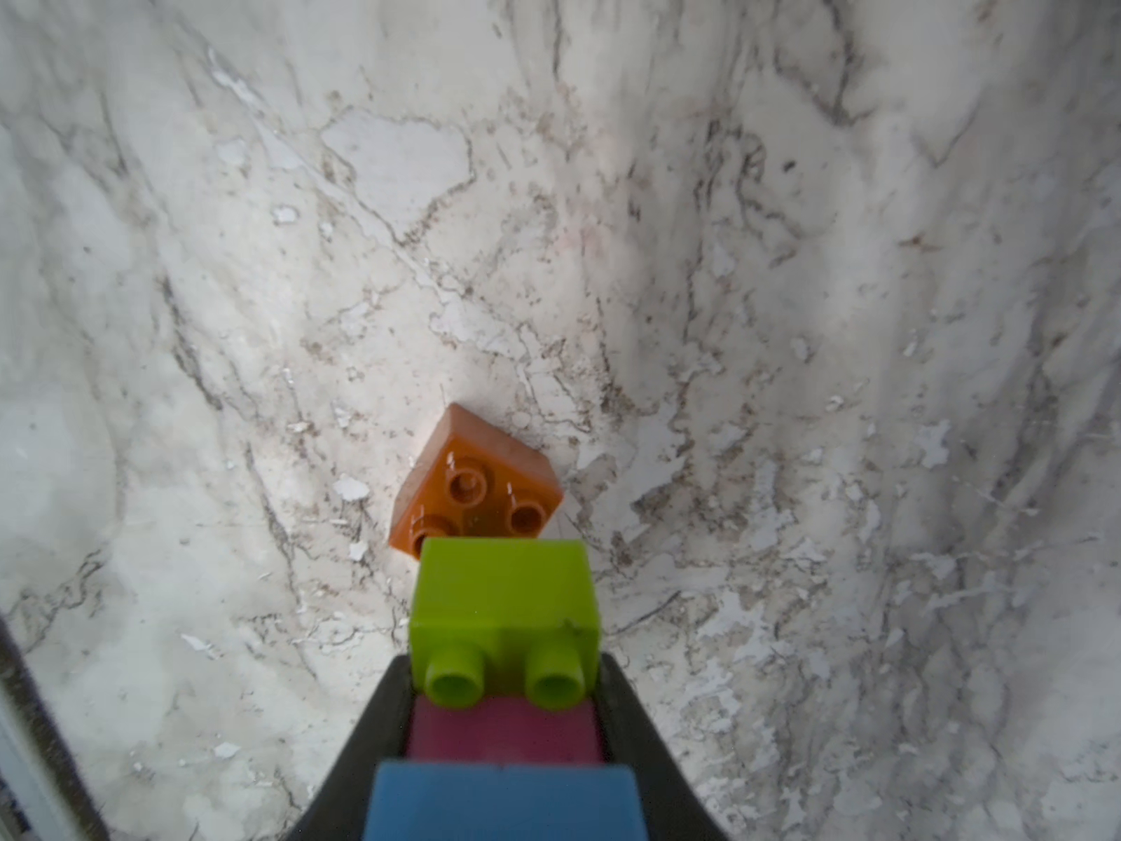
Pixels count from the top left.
Who is nearer to the camera, the orange brick at x=480, y=488 or the pink brick at x=503, y=731?
the pink brick
How wide should I open the fingers to get around the lime green brick at x=503, y=628?
1.1 inches
